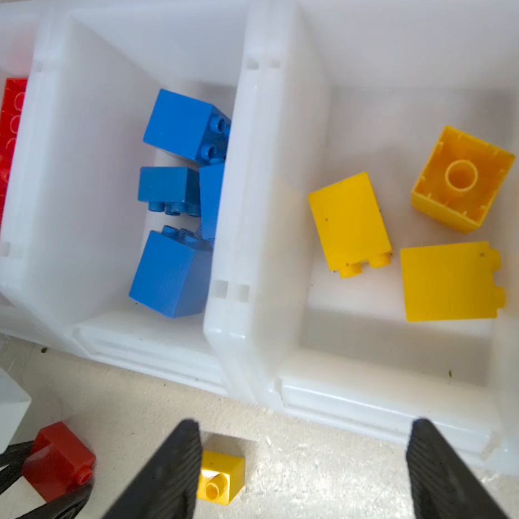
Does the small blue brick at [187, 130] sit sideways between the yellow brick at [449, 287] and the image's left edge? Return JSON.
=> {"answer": "yes"}
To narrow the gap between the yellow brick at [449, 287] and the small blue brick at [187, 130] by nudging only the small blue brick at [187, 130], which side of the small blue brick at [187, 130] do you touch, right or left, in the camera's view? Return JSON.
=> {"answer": "left"}
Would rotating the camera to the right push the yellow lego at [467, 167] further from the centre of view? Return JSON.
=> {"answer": "no"}
